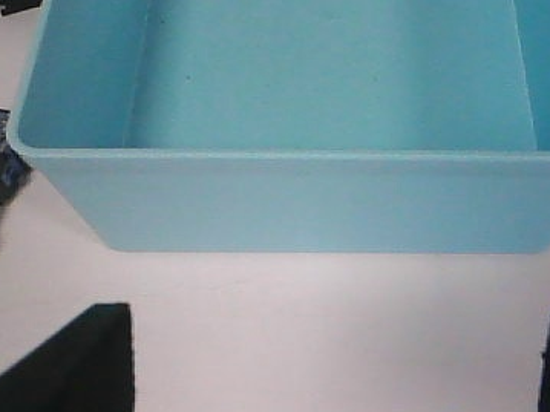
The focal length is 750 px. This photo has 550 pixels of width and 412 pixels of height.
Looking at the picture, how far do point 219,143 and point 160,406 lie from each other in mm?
136

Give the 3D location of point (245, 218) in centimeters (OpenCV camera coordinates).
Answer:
(-1.3, 0.5, 32.9)

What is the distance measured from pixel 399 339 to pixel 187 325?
0.098 metres

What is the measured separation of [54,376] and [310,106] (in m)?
0.324

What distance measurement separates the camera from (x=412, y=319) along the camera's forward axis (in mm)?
347

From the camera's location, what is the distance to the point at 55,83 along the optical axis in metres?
0.326

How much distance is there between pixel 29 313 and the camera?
1.206ft

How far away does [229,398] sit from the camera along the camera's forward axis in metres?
0.337

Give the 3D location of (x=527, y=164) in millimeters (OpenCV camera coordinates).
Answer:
(93, -15, 268)

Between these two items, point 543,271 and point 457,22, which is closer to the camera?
point 543,271

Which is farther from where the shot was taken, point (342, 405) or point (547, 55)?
point (547, 55)

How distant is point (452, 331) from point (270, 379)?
0.086 meters

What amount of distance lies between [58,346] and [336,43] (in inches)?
13.74

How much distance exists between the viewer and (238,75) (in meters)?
0.418

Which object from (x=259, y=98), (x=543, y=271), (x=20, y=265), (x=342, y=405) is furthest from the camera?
(x=259, y=98)

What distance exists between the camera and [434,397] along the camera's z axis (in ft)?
1.076

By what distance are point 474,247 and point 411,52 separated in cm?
12.8

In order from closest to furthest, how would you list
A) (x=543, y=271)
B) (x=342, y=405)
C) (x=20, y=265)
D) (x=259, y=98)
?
(x=342, y=405), (x=543, y=271), (x=20, y=265), (x=259, y=98)

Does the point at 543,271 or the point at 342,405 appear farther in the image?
the point at 543,271

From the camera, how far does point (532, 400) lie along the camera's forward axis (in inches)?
12.72

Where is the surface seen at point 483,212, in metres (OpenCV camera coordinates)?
(0.087, 0.003, 0.309)

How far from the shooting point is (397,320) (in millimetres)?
347

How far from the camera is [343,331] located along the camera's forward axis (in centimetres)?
34.7
